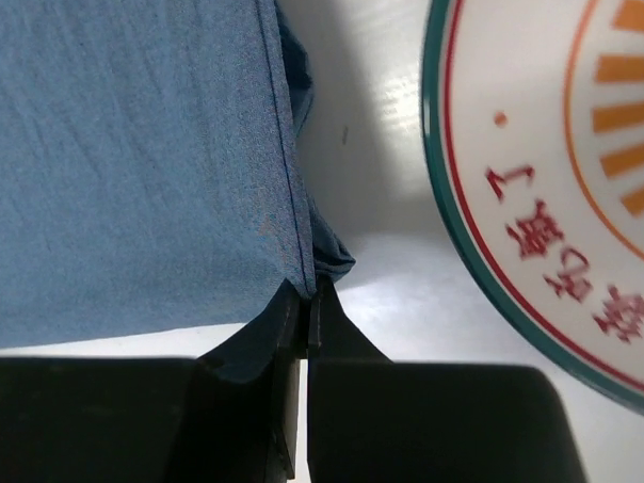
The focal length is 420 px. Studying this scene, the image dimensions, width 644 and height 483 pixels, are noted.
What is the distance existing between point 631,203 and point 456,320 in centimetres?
6.9

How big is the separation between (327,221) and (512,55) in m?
0.083

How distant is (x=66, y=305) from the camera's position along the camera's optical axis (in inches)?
10.28

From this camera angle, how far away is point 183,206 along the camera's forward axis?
0.190m

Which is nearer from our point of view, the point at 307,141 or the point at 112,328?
the point at 307,141

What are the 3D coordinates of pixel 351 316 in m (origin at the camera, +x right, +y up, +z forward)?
(0.012, -0.031, 0.177)

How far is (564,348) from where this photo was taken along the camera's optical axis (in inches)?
5.16

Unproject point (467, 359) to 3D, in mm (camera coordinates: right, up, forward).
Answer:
(57, -46, 164)

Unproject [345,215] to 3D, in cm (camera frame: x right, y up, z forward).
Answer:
(0.9, 1.0, 15.9)

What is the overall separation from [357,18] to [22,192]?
0.684 ft

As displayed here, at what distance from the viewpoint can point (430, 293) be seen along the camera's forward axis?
0.521 ft

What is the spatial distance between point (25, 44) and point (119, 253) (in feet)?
0.345

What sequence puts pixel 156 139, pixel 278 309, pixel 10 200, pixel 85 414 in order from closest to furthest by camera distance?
pixel 85 414 < pixel 278 309 < pixel 156 139 < pixel 10 200

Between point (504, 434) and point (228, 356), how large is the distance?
0.058 m

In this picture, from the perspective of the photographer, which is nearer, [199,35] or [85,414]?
[85,414]

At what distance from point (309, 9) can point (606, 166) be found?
104mm

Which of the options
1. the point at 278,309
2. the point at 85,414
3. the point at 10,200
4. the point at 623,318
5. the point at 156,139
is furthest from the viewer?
the point at 10,200

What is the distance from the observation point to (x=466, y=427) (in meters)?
0.030

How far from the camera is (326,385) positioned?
33mm

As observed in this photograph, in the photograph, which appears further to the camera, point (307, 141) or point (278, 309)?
point (307, 141)

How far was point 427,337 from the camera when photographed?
167 millimetres

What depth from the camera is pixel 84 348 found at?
0.931 feet

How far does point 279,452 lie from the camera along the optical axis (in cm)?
7.4
